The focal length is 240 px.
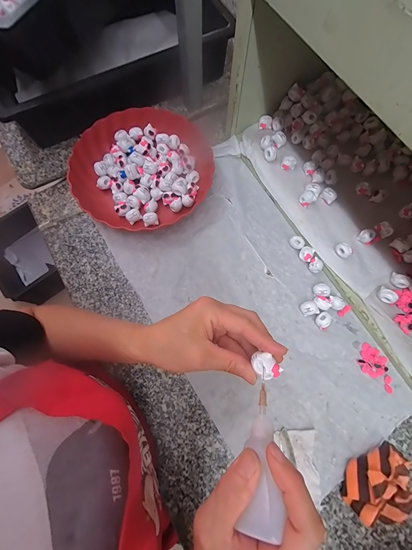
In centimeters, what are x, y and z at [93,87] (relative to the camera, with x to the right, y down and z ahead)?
(-19.0, -31.7, 41.2)

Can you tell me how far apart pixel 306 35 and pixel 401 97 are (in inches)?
4.61

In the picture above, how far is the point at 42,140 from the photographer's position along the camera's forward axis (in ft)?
1.518

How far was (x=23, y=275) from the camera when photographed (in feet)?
3.795

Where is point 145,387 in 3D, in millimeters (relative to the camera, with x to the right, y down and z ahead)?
(-92, 171, 370)

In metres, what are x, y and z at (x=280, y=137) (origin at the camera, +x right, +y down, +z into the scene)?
(0.140, -0.258, 0.456)

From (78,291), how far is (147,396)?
0.204 m

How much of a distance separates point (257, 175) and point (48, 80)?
417mm

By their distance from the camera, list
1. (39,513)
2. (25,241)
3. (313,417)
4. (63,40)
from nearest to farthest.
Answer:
1. (39,513)
2. (313,417)
3. (63,40)
4. (25,241)

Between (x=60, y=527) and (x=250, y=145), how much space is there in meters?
0.539

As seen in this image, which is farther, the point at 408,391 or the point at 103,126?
the point at 103,126

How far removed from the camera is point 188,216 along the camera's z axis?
443 millimetres

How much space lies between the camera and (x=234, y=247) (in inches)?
16.78

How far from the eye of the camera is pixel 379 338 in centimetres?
38.2

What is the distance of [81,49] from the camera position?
17.72 inches

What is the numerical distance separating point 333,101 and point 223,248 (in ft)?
1.143

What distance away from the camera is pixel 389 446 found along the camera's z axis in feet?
1.105

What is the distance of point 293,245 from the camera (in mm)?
421

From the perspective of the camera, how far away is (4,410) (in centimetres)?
16.3

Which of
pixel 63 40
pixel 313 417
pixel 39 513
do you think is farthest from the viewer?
pixel 63 40

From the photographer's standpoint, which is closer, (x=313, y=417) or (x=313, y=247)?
(x=313, y=417)

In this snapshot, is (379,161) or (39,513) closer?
(39,513)

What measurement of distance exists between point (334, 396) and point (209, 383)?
18.9 centimetres
